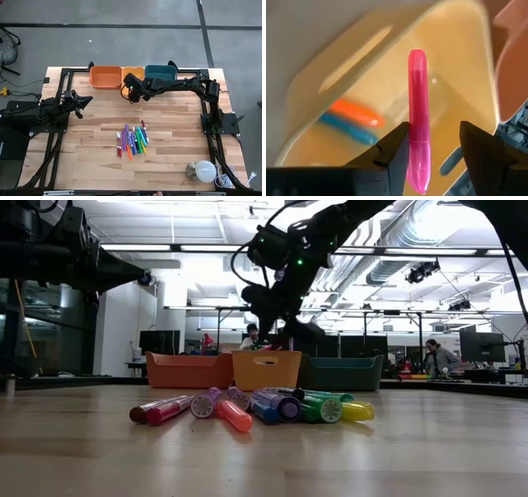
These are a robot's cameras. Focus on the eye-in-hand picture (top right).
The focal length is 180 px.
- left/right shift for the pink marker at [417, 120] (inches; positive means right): -0.5
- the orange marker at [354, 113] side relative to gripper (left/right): left
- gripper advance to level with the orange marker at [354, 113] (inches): 2.1
